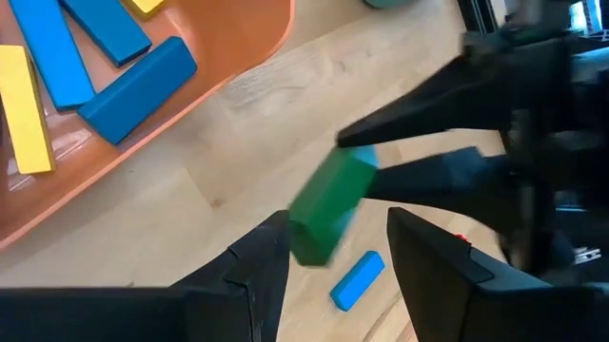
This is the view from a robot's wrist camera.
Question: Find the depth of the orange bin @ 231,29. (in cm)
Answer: Roughly 22.1 cm.

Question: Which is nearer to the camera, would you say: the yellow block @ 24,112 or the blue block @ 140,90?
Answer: The yellow block.

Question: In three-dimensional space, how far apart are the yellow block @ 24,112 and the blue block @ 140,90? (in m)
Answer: Roughly 0.065 m.

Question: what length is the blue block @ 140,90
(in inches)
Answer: Roughly 3.5 in.

